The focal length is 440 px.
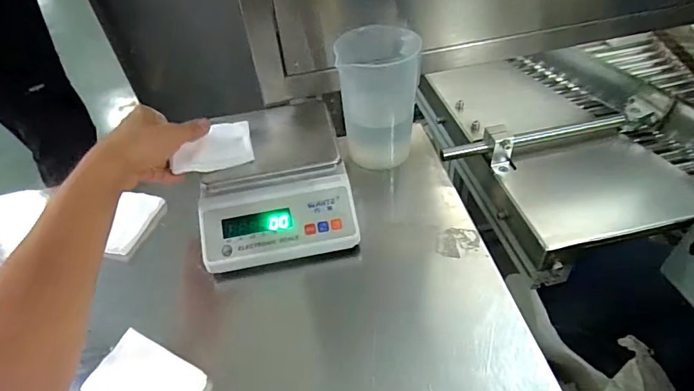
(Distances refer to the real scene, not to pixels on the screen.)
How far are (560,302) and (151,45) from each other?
1662mm

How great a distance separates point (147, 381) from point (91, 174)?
20.9cm

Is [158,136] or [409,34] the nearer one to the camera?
[158,136]

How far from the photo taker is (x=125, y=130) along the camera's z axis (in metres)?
0.435

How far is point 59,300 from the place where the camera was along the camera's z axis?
34.4 cm

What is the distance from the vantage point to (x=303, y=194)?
545 mm

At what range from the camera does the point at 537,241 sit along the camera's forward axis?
1.889 ft

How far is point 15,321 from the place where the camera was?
0.313 meters

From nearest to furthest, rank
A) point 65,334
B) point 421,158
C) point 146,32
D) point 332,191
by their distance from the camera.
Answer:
point 65,334 < point 332,191 < point 421,158 < point 146,32

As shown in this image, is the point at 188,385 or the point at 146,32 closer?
the point at 188,385

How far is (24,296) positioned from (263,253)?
24.3 cm

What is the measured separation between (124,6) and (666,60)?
5.322 feet

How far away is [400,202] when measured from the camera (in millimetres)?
695

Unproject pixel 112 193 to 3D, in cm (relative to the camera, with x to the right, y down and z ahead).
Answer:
(-21.9, -0.2, 40.9)

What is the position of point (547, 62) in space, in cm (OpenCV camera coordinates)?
(39.6, -26.2, 86.6)

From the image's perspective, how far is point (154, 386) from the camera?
1.412 ft

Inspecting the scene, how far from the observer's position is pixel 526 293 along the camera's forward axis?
85.4 cm

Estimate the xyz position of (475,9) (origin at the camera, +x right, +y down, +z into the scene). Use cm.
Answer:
(32.8, -47.4, 111.8)

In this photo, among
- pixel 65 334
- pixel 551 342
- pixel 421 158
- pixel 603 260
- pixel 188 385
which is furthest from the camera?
pixel 603 260

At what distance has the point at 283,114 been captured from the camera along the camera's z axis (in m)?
0.628

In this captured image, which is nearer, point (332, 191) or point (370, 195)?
point (332, 191)

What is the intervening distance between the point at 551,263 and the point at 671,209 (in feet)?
0.918

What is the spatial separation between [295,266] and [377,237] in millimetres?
188
